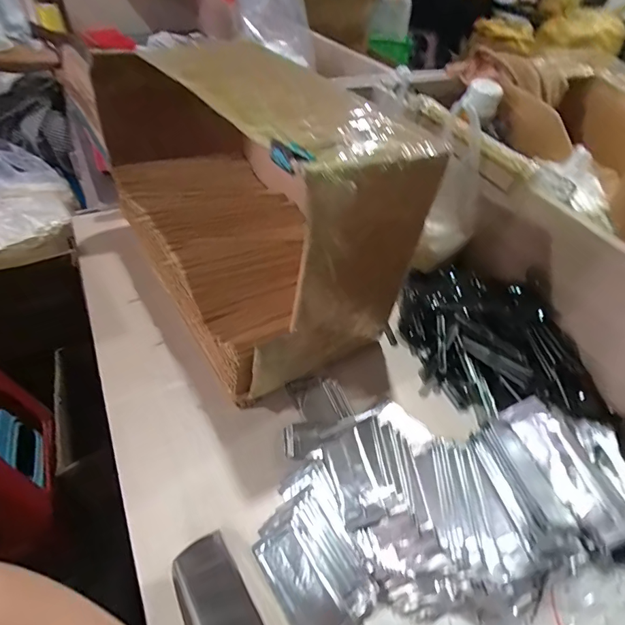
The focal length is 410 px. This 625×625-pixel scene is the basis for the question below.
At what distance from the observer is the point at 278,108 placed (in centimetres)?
101.9

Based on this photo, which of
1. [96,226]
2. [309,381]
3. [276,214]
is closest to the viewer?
[309,381]

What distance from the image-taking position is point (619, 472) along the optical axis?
431 mm

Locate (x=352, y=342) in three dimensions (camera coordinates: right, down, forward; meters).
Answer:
(0.056, 0.042, 0.576)

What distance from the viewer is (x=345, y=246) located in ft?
1.358

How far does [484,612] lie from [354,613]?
0.128 m

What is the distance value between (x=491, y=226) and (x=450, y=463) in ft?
1.305

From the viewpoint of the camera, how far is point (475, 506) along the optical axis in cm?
40.3

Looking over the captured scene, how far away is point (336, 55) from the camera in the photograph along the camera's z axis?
0.979 meters

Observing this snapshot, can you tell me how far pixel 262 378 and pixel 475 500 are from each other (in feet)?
0.853

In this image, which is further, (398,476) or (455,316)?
(455,316)

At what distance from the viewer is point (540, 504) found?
1.251ft

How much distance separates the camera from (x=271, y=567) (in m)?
0.417

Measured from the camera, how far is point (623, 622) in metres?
0.358

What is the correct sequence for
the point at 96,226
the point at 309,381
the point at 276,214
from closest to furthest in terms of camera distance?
1. the point at 309,381
2. the point at 276,214
3. the point at 96,226

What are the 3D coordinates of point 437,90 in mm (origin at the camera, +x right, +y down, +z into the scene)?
(275, -490, 902)

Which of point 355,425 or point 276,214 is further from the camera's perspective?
point 276,214

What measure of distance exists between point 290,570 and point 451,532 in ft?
0.538

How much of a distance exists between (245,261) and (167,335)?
0.188 metres

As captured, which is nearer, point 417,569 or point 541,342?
point 417,569

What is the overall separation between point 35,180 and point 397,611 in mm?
1118

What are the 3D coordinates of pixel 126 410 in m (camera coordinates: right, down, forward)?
(-0.259, 0.136, 0.571)

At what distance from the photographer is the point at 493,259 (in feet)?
2.196
